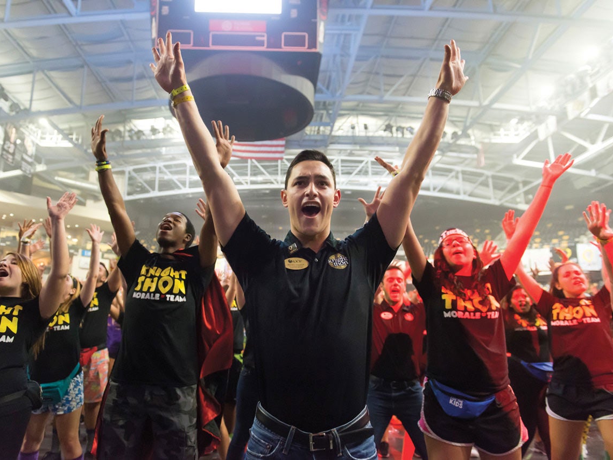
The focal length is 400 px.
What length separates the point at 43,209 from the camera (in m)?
11.1

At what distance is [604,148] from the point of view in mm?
8938

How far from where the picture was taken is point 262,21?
366cm

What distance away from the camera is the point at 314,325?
3.73 ft

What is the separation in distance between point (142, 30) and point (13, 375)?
6985 mm

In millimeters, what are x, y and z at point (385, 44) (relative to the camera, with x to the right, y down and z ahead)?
(1516, -3542, 7752)

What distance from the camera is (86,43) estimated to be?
24.9 feet

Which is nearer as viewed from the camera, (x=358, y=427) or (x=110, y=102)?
(x=358, y=427)

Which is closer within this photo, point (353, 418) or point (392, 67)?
point (353, 418)

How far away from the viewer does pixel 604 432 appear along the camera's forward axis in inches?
100

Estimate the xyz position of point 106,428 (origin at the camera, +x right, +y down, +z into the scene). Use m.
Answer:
(-0.93, 0.92, 1.87)

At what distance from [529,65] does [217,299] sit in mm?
7132

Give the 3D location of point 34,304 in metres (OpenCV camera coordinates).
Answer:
(-1.52, 0.42, 2.25)

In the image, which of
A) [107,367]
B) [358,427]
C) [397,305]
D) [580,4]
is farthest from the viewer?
[580,4]

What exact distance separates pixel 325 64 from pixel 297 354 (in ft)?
25.9

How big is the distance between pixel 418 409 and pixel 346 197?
12576mm

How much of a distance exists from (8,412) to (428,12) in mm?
6000

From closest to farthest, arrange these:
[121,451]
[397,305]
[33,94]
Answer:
[121,451], [397,305], [33,94]

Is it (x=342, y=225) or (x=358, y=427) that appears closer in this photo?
(x=358, y=427)

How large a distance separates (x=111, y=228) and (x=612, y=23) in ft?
48.1

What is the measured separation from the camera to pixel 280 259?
125 cm

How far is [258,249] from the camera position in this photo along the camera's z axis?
125cm

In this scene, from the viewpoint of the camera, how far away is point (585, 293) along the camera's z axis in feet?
10.8
